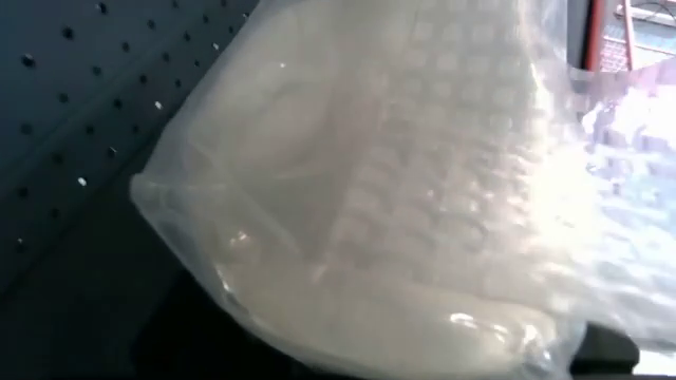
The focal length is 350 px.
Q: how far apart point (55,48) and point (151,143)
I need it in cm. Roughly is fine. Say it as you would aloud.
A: Eight centimetres
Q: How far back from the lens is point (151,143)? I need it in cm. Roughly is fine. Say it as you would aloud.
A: Twenty-seven centimetres
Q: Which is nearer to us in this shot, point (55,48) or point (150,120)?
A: Point (55,48)
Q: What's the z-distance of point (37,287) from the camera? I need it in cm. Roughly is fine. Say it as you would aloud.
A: Twenty-one centimetres
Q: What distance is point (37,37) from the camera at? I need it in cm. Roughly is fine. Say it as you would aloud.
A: Twenty centimetres
